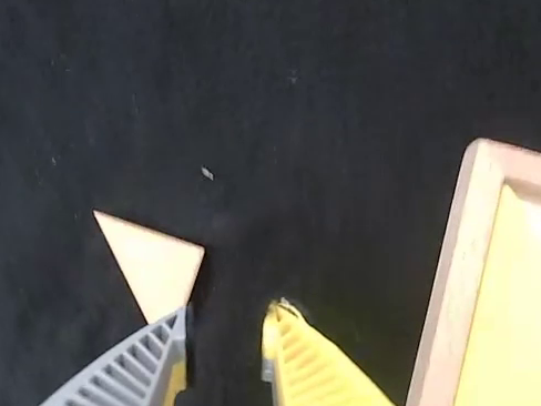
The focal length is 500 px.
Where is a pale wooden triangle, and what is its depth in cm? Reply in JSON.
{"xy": [154, 262], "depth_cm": 14.9}
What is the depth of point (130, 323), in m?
0.154
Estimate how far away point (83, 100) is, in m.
0.162
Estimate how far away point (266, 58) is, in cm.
16.2
